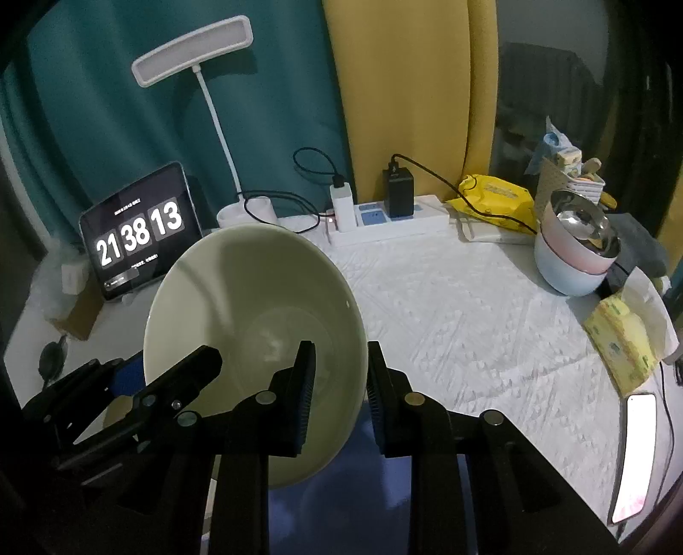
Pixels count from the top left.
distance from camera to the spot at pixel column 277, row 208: 0.43 m
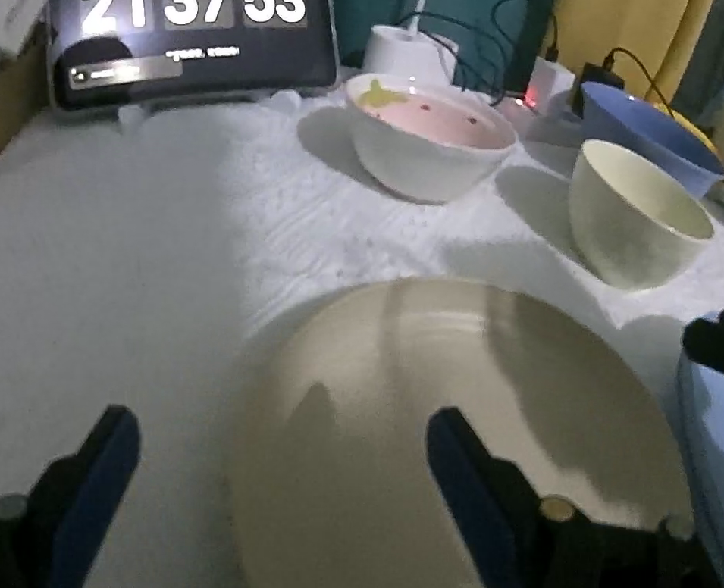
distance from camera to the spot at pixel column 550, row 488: 0.17 m
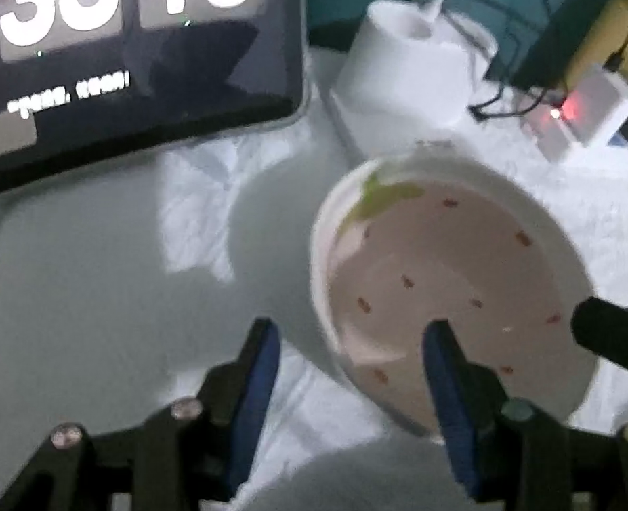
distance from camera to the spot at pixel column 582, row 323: 0.12 m
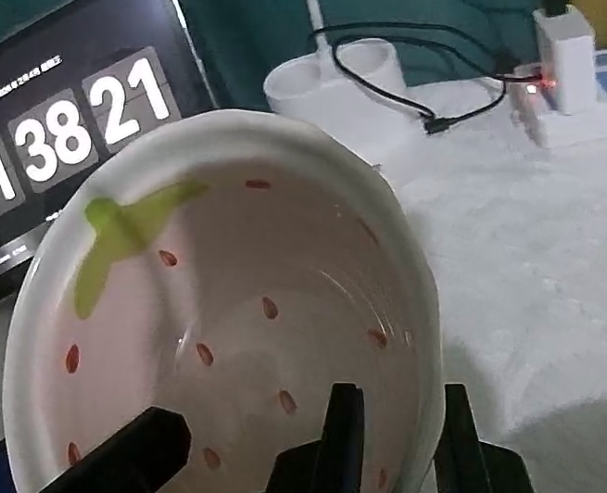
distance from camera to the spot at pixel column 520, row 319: 0.27 m
